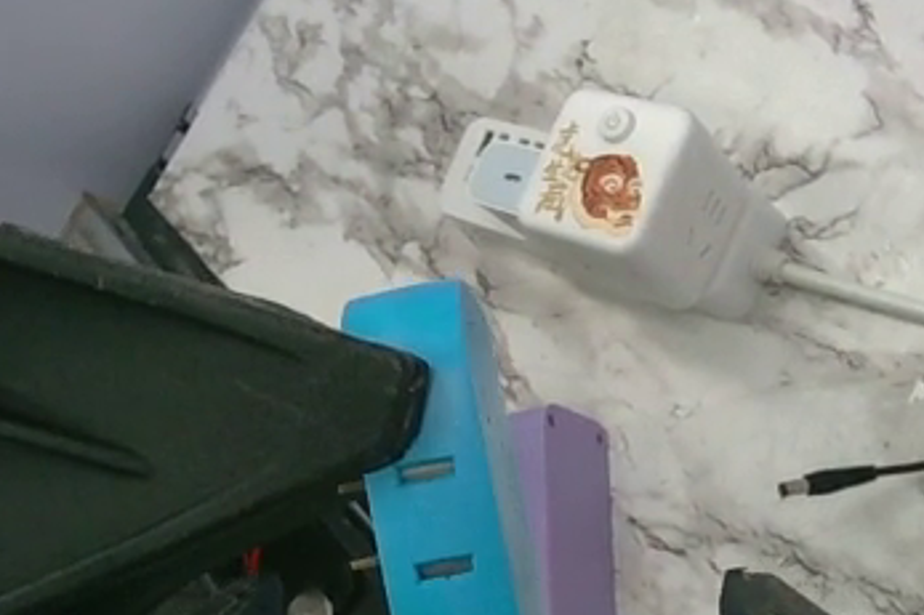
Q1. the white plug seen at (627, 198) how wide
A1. Around 7.5 centimeters

